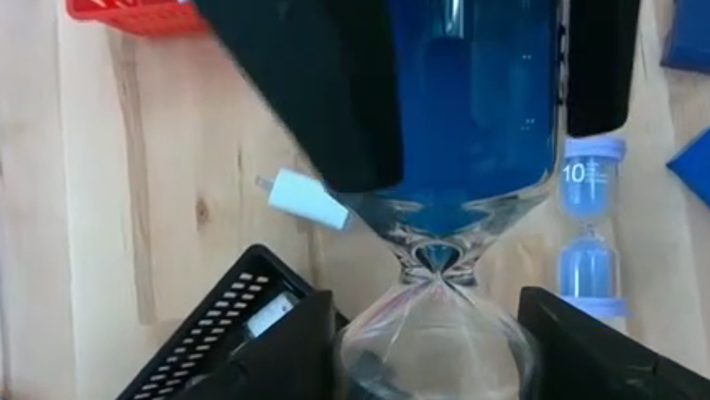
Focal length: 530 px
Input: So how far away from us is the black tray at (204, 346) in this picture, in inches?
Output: 12.2 inches
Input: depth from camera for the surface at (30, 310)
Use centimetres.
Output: 34.9 centimetres
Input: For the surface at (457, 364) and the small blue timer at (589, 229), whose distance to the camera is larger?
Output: the small blue timer at (589, 229)
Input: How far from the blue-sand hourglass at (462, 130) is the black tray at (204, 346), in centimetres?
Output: 27.2 centimetres
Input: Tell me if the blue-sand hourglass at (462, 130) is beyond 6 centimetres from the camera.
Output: yes
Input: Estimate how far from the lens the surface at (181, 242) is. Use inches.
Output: 13.6 inches
